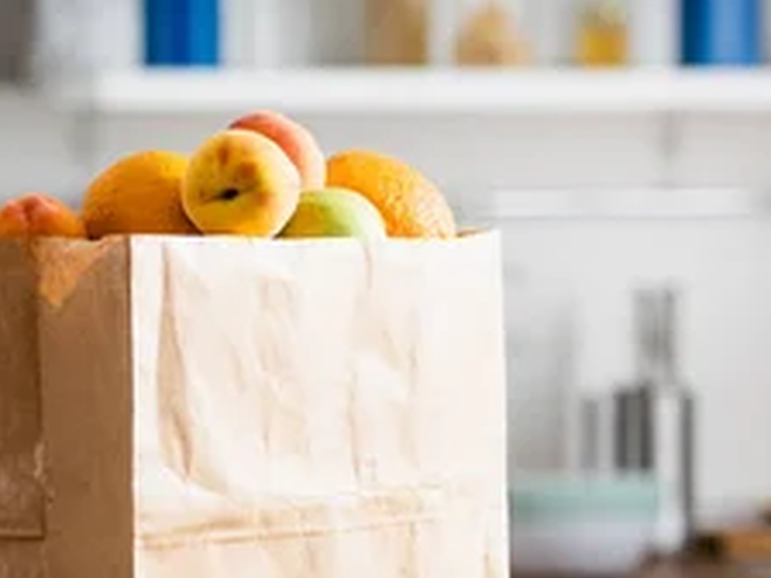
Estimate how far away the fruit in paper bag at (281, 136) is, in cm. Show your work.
Opposite edges: (240, 116), (326, 184)
Real span ≈ 5.3 cm
Span in pixels = √((326 − 240)² + (184 − 116)²) = 110 px
Focal length ≈ 3010 px
Depth = focal length × real span / span in pixels = 3010 × 5.3 / 110 = 145.0 cm
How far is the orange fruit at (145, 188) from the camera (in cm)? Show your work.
Opposite edges: (84, 227), (195, 227)
Real span ≈ 5.2 cm
Span in pixels = 195 − 84 = 111 px
Depth = focal length × real span / span in pixels = 3010 × 5.2 / 111 = 141.0 cm
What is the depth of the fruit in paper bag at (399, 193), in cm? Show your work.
Opposite edges: (340, 151), (448, 238)
Real span ≈ 6.8 cm
Span in pixels = √((448 − 340)² + (238 − 151)²) = 139 px
Depth = focal length × real span / span in pixels = 3010 × 6.8 / 139 = 147.3 cm
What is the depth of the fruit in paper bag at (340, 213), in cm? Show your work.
Opposite edges: (280, 232), (387, 232)
Real span ≈ 5.0 cm
Span in pixels = 387 − 280 = 107 px
Depth = focal length × real span / span in pixels = 3010 × 5.0 / 107 = 140.7 cm
